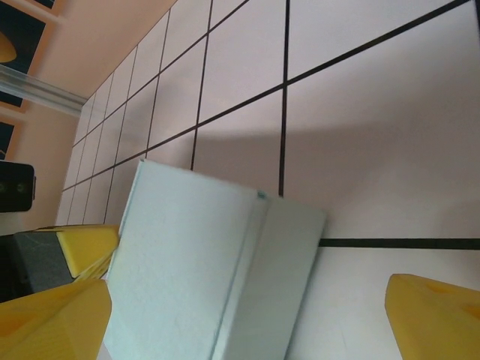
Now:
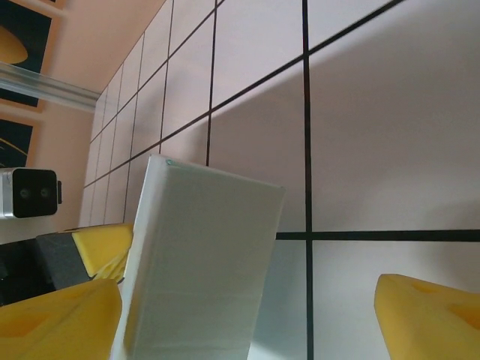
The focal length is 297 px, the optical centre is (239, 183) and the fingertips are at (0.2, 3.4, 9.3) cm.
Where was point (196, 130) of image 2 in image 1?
[182, 143]
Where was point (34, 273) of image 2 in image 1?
[7, 272]
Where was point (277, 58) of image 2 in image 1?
[261, 83]
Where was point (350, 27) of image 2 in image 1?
[325, 64]
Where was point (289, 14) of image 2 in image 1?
[272, 46]
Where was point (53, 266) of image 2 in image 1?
[32, 265]
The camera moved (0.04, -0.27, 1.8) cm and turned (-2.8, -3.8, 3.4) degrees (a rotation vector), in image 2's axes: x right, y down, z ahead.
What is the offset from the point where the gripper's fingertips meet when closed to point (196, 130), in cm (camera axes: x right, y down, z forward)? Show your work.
In image 1: (182, 143)
Lens distortion: small
Corrected for the turn = (182, 143) rotated by (2.8, 3.8, -3.4) degrees = (199, 131)
Parallax in x = 199 - 196 = 3 px, too small to triangulate
Depth by eye ≈ 25.8 cm
Right of the camera = (x - centre x) * depth / focal length = (196 - 239) * 25.8 / 297 = -3.7 cm
Down from the camera = (y - centre y) * depth / focal length = (130 - 183) * 25.8 / 297 = -4.6 cm
From the fingertips = (right, down, depth) - fingertips = (-3.7, -4.6, 25.8) - (0.2, 3.4, 9.3) = (-3.9, -8.0, 16.5) cm
Would the fingertips close on that exact spot? no
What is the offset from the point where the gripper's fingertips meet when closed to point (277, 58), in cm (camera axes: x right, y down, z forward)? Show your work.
In image 1: (261, 83)
Lens distortion: small
Corrected for the turn = (261, 83) rotated by (2.8, 3.8, -3.4) degrees = (275, 64)
Parallax in y = 64 - 58 = 6 px, too small to triangulate
Depth by eye ≈ 18.5 cm
Right of the camera = (x - centre x) * depth / focal length = (277 - 239) * 18.5 / 297 = 2.4 cm
Down from the camera = (y - centre y) * depth / focal length = (58 - 183) * 18.5 / 297 = -7.8 cm
From the fingertips = (right, down, depth) - fingertips = (2.4, -7.8, 18.5) - (0.2, 3.4, 9.3) = (2.2, -11.2, 9.2) cm
Would the fingertips close on that exact spot? no
